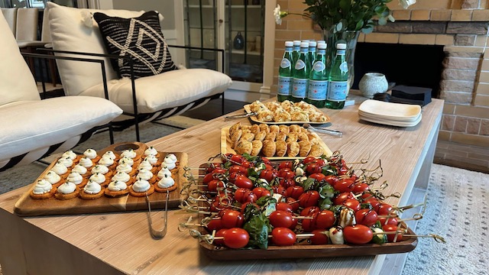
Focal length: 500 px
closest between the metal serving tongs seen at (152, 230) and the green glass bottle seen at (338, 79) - the metal serving tongs
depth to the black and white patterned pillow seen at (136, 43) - 8.2 ft
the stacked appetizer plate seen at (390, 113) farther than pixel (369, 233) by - 2.6 ft
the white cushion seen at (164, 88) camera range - 7.5 ft
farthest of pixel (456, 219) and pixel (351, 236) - pixel (456, 219)
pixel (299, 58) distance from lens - 6.2 ft
